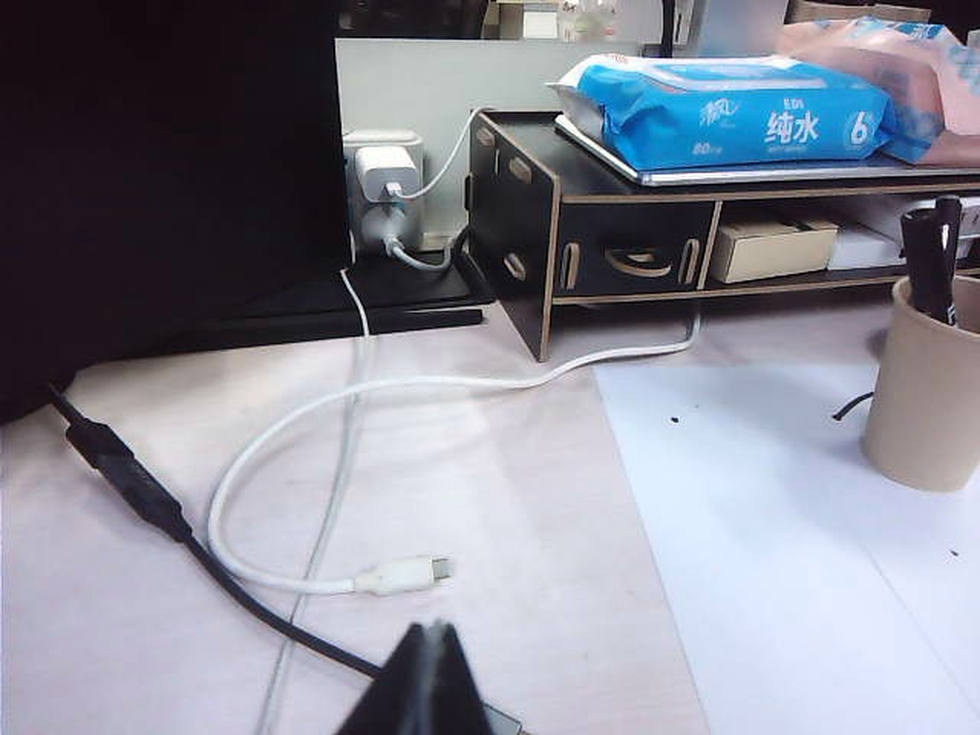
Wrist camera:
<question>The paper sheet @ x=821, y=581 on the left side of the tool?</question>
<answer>no</answer>
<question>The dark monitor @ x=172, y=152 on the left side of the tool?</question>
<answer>yes</answer>
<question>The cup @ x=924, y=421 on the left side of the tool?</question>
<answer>no</answer>
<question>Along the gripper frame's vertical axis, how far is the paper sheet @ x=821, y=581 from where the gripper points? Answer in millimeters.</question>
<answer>It's 149 mm down.</answer>
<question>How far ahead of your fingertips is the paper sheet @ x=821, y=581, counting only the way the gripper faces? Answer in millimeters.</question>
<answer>Still 158 mm.</answer>
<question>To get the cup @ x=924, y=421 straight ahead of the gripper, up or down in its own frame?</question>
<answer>It's down in the gripper's frame.</answer>
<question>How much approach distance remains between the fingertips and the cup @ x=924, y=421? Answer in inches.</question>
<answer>That'd be 8.9 in.</answer>
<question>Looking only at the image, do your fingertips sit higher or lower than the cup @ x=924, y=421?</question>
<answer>In the image, the fingertips appear lower than the cup @ x=924, y=421.</answer>
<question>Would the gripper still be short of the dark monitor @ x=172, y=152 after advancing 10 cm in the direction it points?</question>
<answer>yes</answer>
